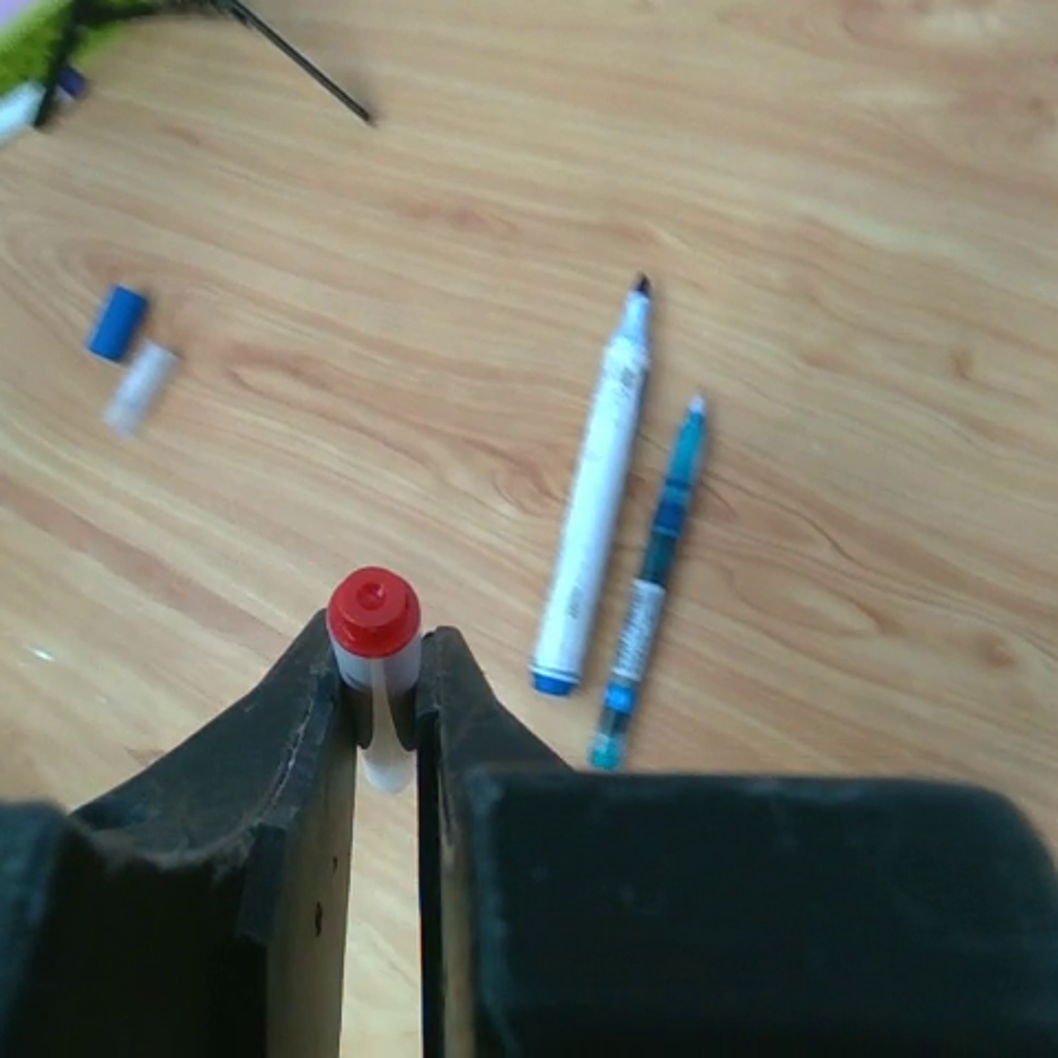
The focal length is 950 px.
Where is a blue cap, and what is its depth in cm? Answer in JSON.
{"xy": [117, 325], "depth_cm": 40.0}
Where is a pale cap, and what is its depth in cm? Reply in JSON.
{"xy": [144, 386], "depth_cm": 39.3}
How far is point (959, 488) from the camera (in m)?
0.269
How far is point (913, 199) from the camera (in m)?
0.285
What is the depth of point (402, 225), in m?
0.361
